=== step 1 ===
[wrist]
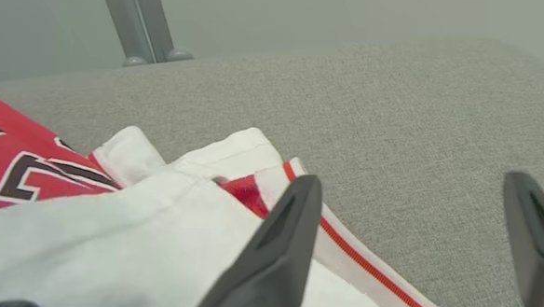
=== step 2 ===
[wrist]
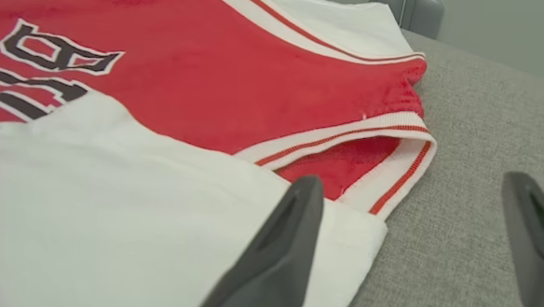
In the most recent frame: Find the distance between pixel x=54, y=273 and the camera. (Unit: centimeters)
16.0 cm
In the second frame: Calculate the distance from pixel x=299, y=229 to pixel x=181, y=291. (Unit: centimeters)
8.1 cm
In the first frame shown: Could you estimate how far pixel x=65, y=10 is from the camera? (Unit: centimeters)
75.6 cm
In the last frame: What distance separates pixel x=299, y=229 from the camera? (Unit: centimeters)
8.9 cm
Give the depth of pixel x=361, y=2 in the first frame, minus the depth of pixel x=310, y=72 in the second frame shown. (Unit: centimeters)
53.3 cm
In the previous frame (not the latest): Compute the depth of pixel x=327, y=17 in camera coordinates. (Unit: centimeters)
79.2 cm
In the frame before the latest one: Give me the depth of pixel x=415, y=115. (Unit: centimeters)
33.7 cm
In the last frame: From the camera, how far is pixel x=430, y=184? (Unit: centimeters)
20.2 cm
